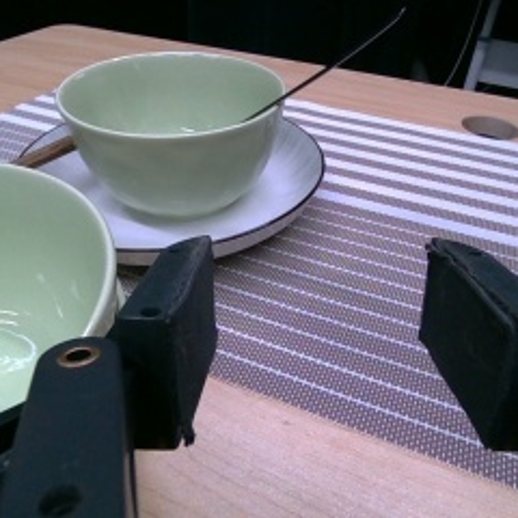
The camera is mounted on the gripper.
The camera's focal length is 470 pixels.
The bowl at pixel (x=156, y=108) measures 9.7 cm across.
